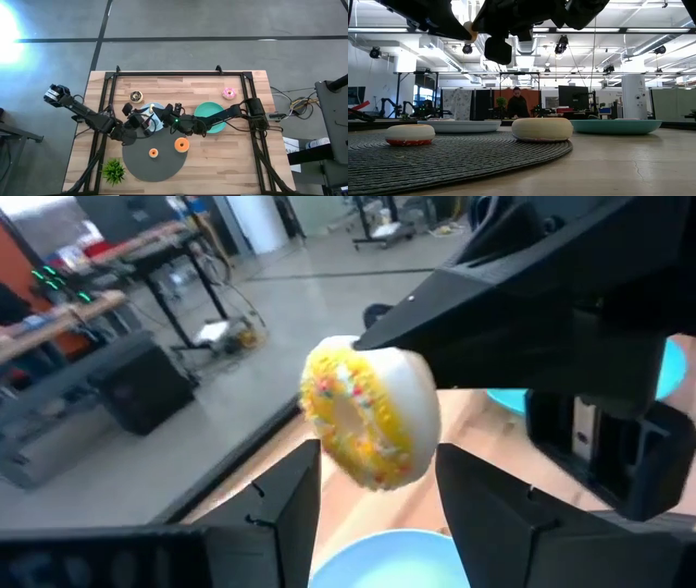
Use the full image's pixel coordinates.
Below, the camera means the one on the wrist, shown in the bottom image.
Input: Please work out how wide the small yellow-iced donut at (364, 414) is.
1. 4cm
2. 11cm
3. 7cm
4. 17cm
Output: 1. 4cm
Input: Find the depth of the small yellow-iced donut at (364, 414).
1. 16cm
2. 28cm
3. 9cm
Output: 3. 9cm
Input: How far back from the lens is the light blue plate at (380, 560)?
1. 16cm
2. 30cm
Output: 2. 30cm
